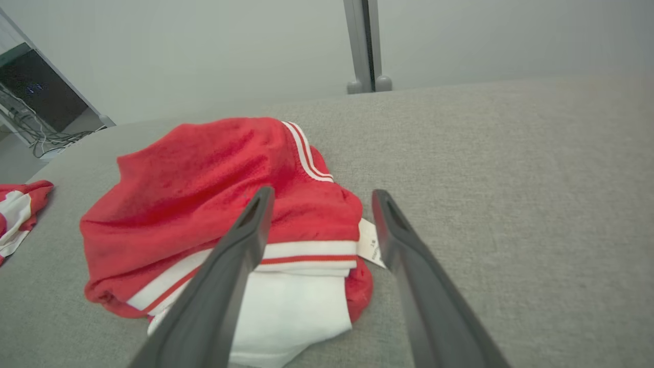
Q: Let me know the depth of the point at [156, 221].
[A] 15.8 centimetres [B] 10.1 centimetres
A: A
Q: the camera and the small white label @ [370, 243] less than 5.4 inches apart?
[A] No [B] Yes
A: A
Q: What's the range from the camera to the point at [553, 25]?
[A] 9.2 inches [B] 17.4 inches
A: B
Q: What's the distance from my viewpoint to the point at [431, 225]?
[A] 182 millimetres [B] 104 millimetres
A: A
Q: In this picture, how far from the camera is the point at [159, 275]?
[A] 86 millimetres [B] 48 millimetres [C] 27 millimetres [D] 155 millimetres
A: D
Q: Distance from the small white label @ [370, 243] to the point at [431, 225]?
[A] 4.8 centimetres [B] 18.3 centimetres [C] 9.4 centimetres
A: A
